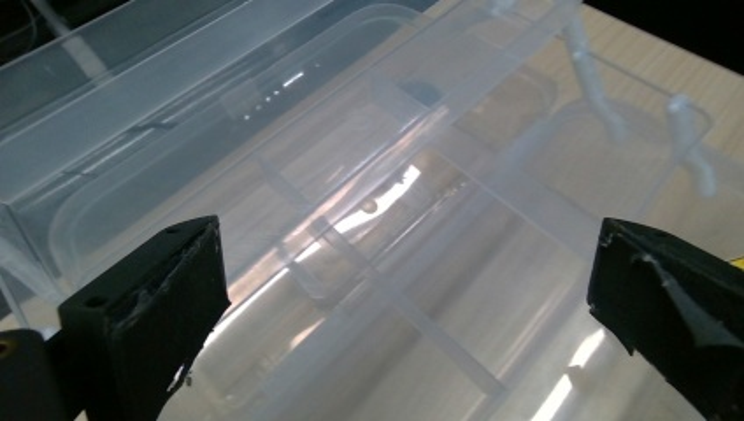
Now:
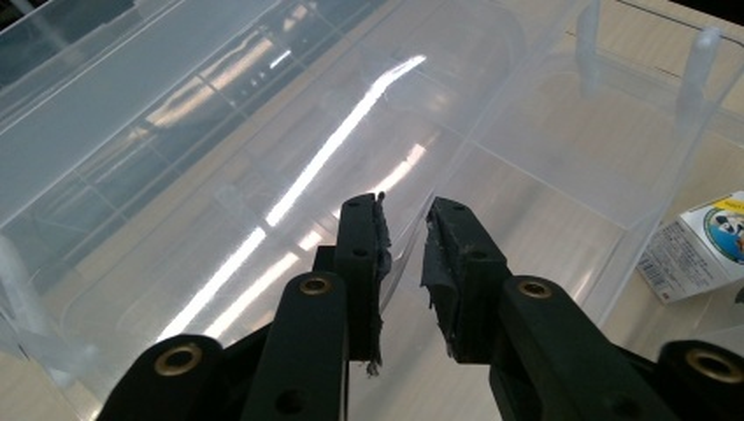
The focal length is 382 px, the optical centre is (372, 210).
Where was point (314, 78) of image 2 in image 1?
[333, 94]
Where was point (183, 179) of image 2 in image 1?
[192, 187]
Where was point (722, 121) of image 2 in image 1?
[730, 174]
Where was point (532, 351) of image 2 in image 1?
on the gripper
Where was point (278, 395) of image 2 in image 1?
on the gripper
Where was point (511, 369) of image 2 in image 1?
on the gripper
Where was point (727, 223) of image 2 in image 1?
out of view
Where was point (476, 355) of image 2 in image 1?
on the gripper
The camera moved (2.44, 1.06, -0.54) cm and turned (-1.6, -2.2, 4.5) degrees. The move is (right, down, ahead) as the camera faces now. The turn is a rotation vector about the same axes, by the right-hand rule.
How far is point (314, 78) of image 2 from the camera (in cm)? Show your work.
Same point in image 1: (333, 94)
Lens distortion: small
With the camera's turn undone = (333, 94) rotated by (1.6, 2.2, -4.5) degrees = (338, 86)
Disparity in x = 338 - 314 = 24 px
Pixels from centre = 338 - 372 = -34 px
Depth = (focal length * move right - pixels from centre * move ahead) / disparity = (382 * 2.44 - (-34) * (-0.54)) / 24 = (932.08 - 18.36) / 24 = 913.72 / 24 = 38.1 cm
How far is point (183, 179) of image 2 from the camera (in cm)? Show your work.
Same point in image 1: (192, 187)
Lens distortion: small
With the camera's turn undone = (192, 187) rotated by (1.6, 2.2, -4.5) degrees = (208, 190)
Disparity in x = 208 - 183 = 25 px
Pixels from centre = 208 - 372 = -164 px
Depth = (focal length * move right - pixels from centre * move ahead) / disparity = (382 * 2.44 - (-164) * (-0.54)) / 25 = (932.08 - 88.56) / 25 = 843.52 / 25 = 33.7 cm
